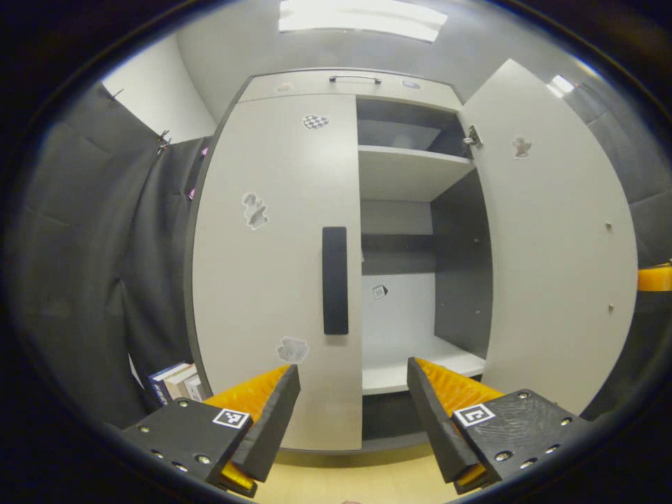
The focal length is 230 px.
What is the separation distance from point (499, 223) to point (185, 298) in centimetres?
53.0

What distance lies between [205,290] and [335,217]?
22.9 centimetres

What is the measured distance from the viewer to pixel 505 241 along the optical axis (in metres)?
0.290

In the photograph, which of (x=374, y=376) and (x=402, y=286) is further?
(x=402, y=286)

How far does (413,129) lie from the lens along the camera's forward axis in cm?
43.9

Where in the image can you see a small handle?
(355, 79)

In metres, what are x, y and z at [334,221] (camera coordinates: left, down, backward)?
(0.003, -0.047, -0.303)

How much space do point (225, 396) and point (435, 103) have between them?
590 millimetres

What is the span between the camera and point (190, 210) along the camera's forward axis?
309 millimetres

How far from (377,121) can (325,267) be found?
1.363 feet

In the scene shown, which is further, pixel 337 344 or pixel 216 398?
pixel 337 344

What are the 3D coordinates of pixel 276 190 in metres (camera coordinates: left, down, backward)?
(0.089, -0.102, -0.312)

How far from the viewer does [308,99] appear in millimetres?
349

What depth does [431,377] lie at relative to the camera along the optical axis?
10.2cm

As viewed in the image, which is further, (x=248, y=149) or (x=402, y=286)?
(x=402, y=286)

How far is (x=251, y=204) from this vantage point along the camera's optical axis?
0.309m

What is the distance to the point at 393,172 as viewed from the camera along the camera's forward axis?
16.47 inches

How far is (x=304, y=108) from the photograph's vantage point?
1.126 feet
